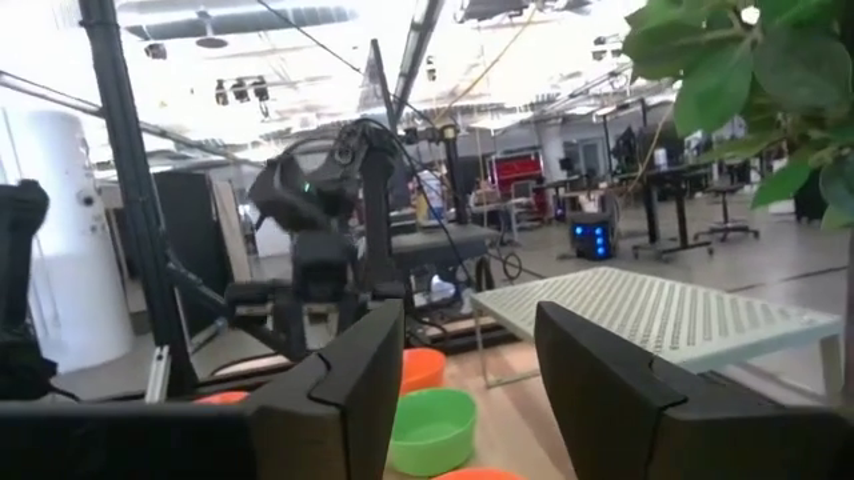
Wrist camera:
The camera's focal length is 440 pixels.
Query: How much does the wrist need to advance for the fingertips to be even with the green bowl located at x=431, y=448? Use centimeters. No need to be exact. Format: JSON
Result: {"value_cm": 23}
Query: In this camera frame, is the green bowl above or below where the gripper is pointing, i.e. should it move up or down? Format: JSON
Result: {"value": "down"}
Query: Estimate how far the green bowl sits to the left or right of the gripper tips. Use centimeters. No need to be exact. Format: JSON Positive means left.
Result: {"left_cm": 1}
